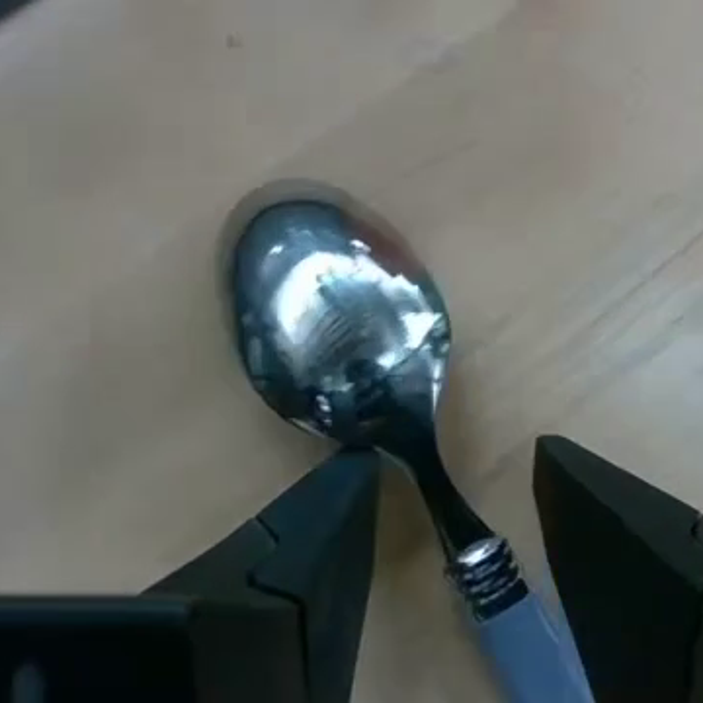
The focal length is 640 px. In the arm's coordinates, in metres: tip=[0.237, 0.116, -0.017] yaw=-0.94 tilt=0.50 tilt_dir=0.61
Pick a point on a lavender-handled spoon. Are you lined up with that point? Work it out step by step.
Lavender-handled spoon: pixel (366, 372)
Going straight down, the gripper lands at: (464, 467)
Offset right in the image ≈ -0.017 m
Offset up in the image ≈ 0.015 m
Image right, in the arm's axes = (cos(yaw), sin(yaw)) = (cos(-0.94), sin(-0.94)) = (0.590, -0.808)
Image up, in the arm's axes = (-sin(yaw), cos(yaw)) = (0.808, 0.590)
Move = offset right × image right + offset up × image up = -0.017 × (0.590, -0.808) + 0.015 × (0.808, 0.590) = (0.002, 0.023) m
Target = tip + move = (0.237, 0.116) + (0.002, 0.023) = (0.239, 0.139) m
Distance to move = √(0.002² + 0.023²) = 0.023 m
Lined up (within 0.02 m)? 0.023 ≥ 0.02, so no
